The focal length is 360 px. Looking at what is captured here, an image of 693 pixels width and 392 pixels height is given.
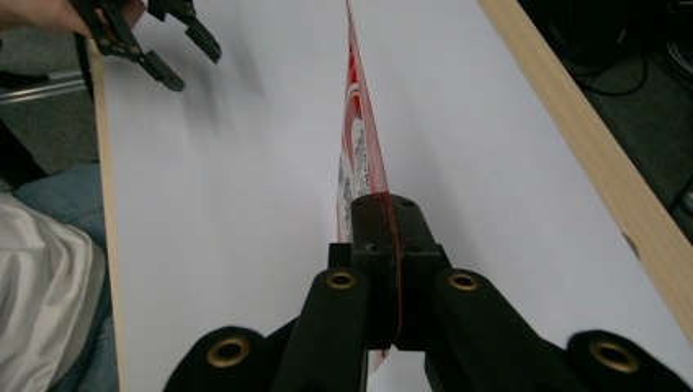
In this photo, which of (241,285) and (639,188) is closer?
(241,285)

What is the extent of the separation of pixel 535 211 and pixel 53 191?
0.592 meters

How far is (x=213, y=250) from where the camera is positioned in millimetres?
346

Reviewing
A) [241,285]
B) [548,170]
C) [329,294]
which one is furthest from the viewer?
[548,170]

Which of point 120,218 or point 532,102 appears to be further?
point 532,102

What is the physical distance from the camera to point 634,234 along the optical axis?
1.306 feet

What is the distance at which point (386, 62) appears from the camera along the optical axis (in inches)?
17.60

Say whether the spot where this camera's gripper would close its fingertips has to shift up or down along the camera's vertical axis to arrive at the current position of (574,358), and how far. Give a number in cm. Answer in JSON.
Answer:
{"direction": "down", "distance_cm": 1.9}

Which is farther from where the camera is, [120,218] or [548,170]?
[548,170]

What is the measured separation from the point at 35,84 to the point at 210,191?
1.139 m

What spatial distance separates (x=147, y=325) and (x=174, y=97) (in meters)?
0.255

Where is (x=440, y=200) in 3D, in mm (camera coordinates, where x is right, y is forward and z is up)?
(100, 378, -4)

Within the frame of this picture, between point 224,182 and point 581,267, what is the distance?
0.377 m

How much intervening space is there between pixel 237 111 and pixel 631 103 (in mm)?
1512

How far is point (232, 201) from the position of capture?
14.43 inches

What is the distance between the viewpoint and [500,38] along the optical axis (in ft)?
1.554

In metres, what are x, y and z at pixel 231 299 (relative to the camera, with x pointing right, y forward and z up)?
(-0.106, 0.328, -0.096)

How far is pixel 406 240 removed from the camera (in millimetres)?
86

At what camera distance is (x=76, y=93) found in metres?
1.114

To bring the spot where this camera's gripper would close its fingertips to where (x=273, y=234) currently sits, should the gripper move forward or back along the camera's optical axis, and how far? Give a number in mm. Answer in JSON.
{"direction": "forward", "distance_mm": 242}

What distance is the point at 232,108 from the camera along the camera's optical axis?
1.353 feet

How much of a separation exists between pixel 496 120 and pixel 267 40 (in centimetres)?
30.3

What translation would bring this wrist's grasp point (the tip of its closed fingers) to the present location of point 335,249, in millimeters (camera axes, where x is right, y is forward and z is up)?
(-12, -18, -7)

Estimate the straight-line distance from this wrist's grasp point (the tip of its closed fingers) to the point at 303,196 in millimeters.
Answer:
264

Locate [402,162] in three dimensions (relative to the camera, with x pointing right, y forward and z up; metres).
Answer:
(0.062, 0.392, 0.037)

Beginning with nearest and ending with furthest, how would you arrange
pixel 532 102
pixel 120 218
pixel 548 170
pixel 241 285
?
1. pixel 241 285
2. pixel 120 218
3. pixel 548 170
4. pixel 532 102

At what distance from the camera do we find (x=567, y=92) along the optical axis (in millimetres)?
472
